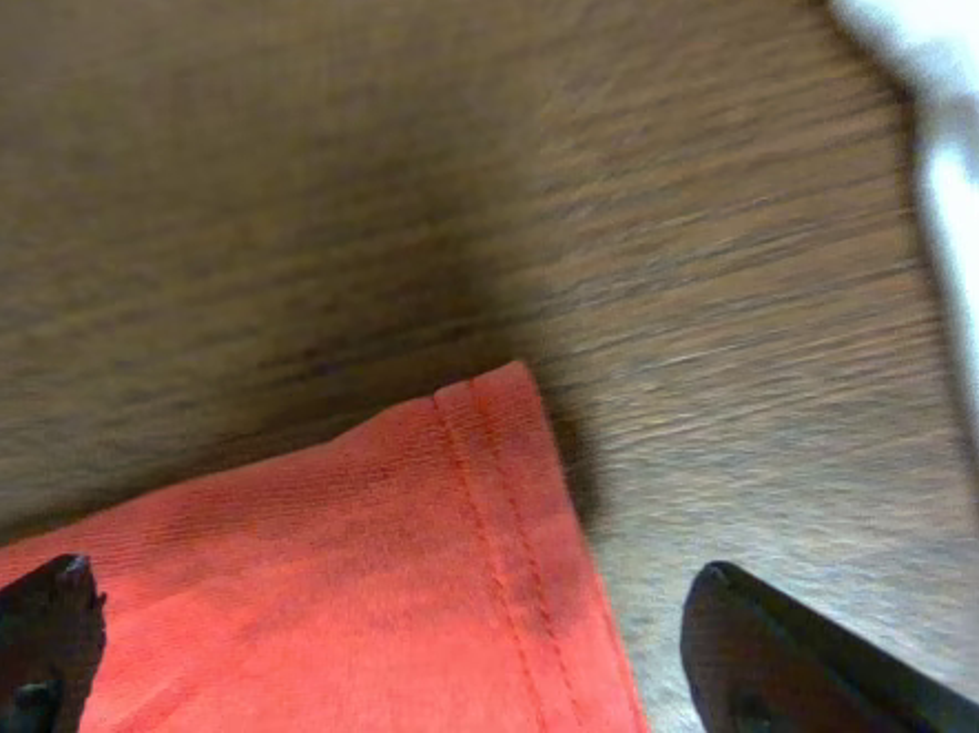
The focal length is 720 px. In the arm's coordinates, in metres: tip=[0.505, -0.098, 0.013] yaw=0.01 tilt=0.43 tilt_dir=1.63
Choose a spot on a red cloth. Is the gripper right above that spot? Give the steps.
Red cloth: pixel (351, 585)
Where the gripper would land: (394, 549)
Offset right in the picture ≈ -0.006 m
Offset up in the picture ≈ -0.006 m
Picture right, in the arm's axes = (cos(yaw), sin(yaw)) = (cos(0.01), sin(0.01)) = (1.000, 0.010)
Picture up, in the arm's axes = (-sin(yaw), cos(yaw)) = (-0.010, 1.000)
Move = offset right × picture right + offset up × picture up = -0.006 × (1.000, 0.010) + (-0.006) × (-0.010, 1.000) = (-0.006, -0.006) m
New position = tip + move = (0.505, -0.098) + (-0.006, -0.006) = (0.499, -0.104) m
Length of the move = √((-0.006)² + (-0.006)²) = 0.008 m
Lined up (within 0.02 m)? 0.008 < 0.02, so yes
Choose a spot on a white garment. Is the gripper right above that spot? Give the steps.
White garment: pixel (977, 9)
Where the gripper would land: (394, 549)
Offset right in the picture ≈ 0.087 m
Offset up in the picture ≈ 0.084 m
Picture right, in the arm's axes = (cos(yaw), sin(yaw)) = (cos(0.01), sin(0.01)) = (1.000, 0.010)
Picture up, in the arm's axes = (-sin(yaw), cos(yaw)) = (-0.010, 1.000)
Move = offset right × picture right + offset up × picture up = 0.087 × (1.000, 0.010) + 0.084 × (-0.010, 1.000) = (0.086, 0.085) m
New position = tip + move = (0.505, -0.098) + (0.086, 0.085) = (0.591, -0.013) m
Length of the move = √(0.086² + 0.085²) = 0.121 m
Lined up (within 0.02 m)? 0.121 ≥ 0.02, so no
